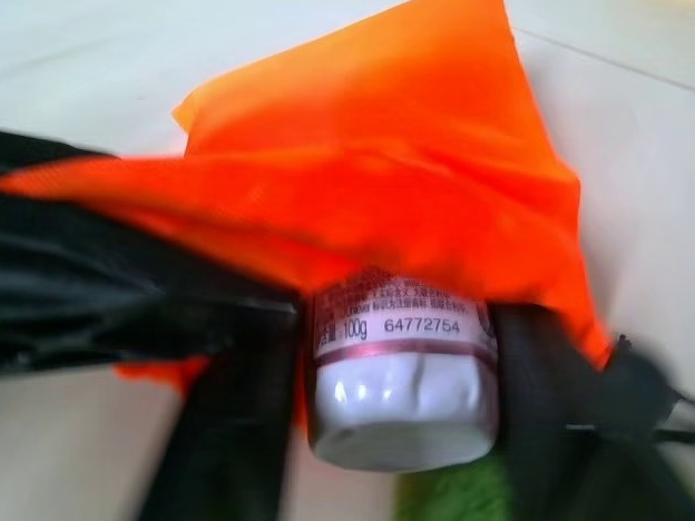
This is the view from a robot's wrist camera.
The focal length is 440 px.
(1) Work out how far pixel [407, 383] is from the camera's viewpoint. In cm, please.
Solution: I'd estimate 6.5 centimeters.
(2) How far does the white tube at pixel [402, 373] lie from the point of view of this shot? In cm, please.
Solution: Roughly 6.6 centimeters from the viewpoint.
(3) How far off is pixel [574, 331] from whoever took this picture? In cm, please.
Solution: About 7.5 centimeters.
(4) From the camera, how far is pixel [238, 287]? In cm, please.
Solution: It's roughly 6.8 centimeters from the lens.
